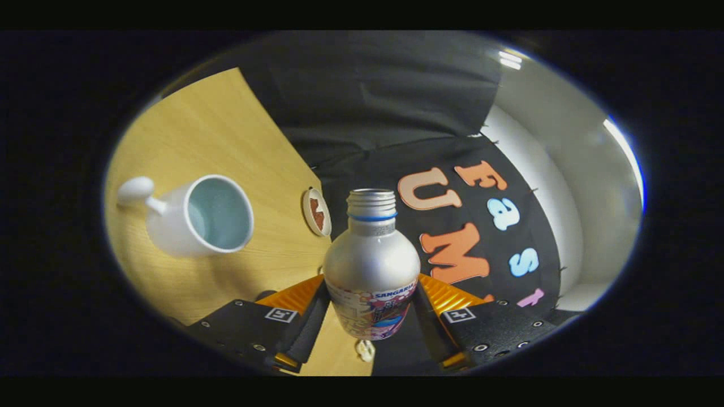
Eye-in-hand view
Is point 447,274 set back farther from the camera than the black cloth wall near 373,96?

yes

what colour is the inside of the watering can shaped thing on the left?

pale blue-green

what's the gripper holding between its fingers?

a metal bottle

Who's closer to the camera, the silver metal bottle near 371,265 or the spot near 317,212?

silver metal bottle

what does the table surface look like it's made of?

light wood

